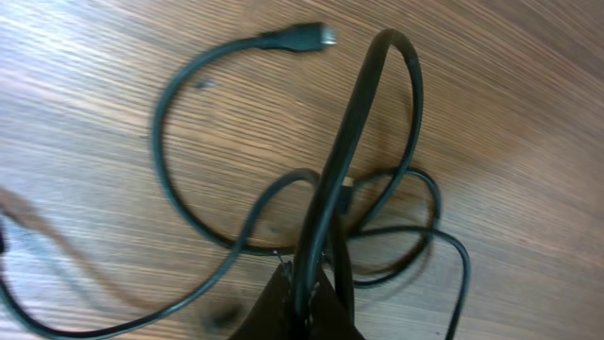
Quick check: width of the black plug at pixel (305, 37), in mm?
about 15 mm
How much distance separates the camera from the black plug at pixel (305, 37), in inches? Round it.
about 7 in
